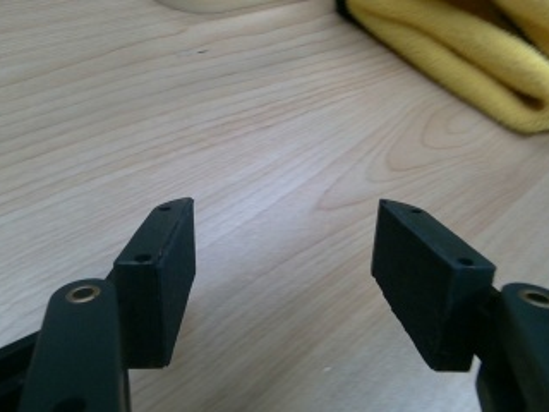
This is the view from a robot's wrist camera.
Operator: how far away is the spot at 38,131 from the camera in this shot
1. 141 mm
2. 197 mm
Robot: 1. 141 mm
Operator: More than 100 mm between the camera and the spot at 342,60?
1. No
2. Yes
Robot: 2. Yes
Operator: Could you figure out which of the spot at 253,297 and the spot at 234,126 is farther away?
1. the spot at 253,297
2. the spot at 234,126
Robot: 2. the spot at 234,126
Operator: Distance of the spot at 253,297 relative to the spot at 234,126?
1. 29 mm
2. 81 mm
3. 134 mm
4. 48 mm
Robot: 2. 81 mm
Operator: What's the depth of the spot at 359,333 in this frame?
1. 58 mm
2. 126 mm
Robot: 2. 126 mm
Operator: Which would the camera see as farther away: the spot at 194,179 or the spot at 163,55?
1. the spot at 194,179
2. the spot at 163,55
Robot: 2. the spot at 163,55
